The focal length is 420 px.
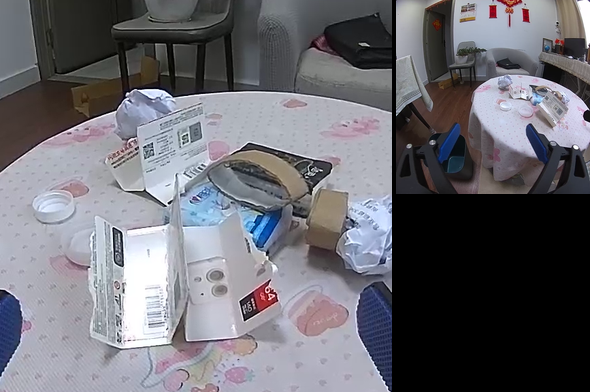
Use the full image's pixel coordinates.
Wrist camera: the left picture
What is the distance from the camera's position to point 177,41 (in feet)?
4.581

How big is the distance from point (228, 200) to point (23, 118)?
1.880 meters

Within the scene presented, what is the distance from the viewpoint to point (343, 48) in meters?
1.242

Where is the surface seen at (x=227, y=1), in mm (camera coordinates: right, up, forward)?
(131, 780, 1556)

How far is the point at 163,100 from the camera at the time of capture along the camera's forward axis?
36.0 cm

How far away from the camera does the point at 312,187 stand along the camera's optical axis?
0.285 m

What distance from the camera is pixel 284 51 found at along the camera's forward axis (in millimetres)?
1054

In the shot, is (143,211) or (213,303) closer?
(213,303)

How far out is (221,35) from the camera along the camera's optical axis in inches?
59.13

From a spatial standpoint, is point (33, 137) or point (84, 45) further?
point (84, 45)

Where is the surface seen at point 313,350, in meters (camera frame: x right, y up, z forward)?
(0.058, -0.078, 0.193)

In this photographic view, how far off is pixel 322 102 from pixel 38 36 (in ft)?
7.683

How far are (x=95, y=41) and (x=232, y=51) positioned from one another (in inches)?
51.56

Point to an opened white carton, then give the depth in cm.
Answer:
[188,288], 22.1 cm

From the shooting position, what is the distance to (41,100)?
2129mm

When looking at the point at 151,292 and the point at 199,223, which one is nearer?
the point at 151,292

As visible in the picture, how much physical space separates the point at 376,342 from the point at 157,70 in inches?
77.62

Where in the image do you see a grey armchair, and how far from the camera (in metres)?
[380,36], 1.273 metres

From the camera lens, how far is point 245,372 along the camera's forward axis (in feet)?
0.606
